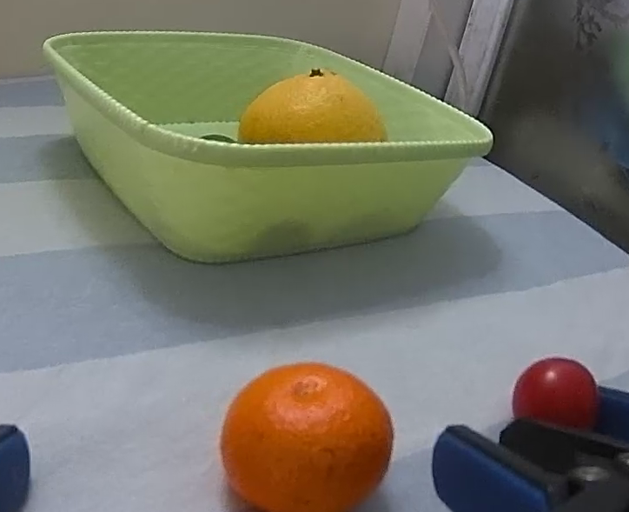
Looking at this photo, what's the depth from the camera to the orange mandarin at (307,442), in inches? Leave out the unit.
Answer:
5.4
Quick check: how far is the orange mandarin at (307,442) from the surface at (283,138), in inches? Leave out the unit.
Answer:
5.8
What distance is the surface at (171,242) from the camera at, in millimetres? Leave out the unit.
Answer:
235
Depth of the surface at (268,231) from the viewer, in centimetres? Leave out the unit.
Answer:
23.8
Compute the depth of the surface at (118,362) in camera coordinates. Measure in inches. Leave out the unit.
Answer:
7.2
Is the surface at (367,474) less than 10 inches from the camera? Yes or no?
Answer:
Yes.
